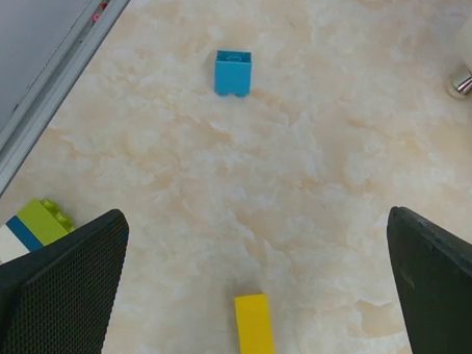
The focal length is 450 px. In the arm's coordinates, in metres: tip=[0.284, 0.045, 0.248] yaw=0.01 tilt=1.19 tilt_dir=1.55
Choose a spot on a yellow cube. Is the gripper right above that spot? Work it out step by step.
Yellow cube: at (251, 305)
Spot straight below the gripper: (234, 271)
Error right in the image: about 0.013 m
Error up in the image: about -0.026 m
Image right, in the arm's axes = (cos(yaw), sin(yaw)) = (cos(0.01), sin(0.01)) = (1.000, 0.010)
Image up, in the arm's axes = (-sin(yaw), cos(yaw)) = (-0.010, 1.000)
Move = error right * image right + error up * image up = 0.013 * (1.000, 0.010) + (-0.026) * (-0.010, 1.000) = (0.013, -0.026) m
Target = tip + move = (0.284, 0.045) + (0.013, -0.026) = (0.297, 0.019) m
Length of the move = sqrt(0.013^2 + (-0.026)^2) = 0.029 m
Lined up (within 0.02 m)? 0.029 >= 0.02, so no
